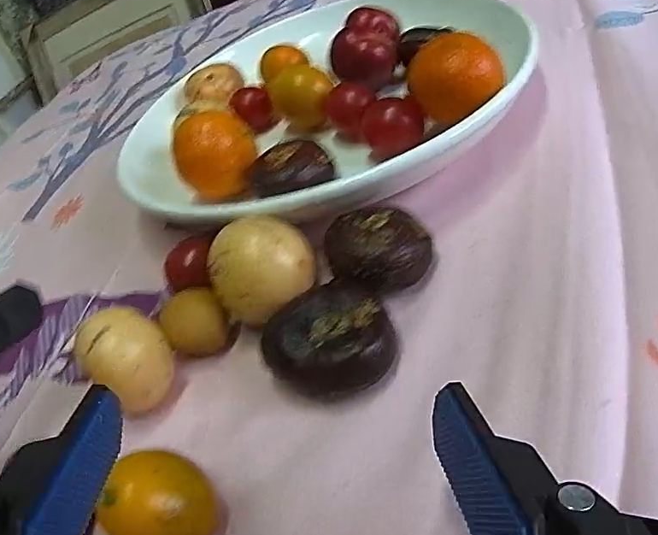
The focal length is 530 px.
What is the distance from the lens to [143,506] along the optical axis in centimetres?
13.4

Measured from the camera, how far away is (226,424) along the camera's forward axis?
0.605 ft

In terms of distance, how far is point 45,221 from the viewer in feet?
1.217

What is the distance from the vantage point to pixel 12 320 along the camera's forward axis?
0.158 metres

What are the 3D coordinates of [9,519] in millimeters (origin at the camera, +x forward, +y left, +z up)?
(66, 50, -41)

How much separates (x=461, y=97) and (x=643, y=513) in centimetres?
17.4

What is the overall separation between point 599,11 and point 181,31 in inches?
20.57

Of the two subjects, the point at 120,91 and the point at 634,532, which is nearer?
the point at 634,532

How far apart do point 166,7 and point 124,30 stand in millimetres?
154

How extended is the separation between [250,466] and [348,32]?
243 mm

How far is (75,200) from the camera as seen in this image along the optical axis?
375 mm

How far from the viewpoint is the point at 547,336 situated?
0.530 ft

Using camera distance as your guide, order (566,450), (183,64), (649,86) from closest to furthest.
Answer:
(566,450) → (649,86) → (183,64)

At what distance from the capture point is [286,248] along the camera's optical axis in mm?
194

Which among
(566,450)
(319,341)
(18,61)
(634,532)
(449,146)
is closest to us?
(634,532)

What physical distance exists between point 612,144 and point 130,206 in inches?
11.29

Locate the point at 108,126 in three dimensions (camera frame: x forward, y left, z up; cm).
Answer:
(46.0, 20.9, 13.5)

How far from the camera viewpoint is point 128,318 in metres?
0.189

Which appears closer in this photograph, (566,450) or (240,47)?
(566,450)

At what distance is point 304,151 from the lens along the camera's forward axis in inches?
9.41

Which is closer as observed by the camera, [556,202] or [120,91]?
[556,202]

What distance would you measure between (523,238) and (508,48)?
13.2 centimetres

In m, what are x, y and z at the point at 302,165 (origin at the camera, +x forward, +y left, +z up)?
(0.234, 0.011, 0.046)
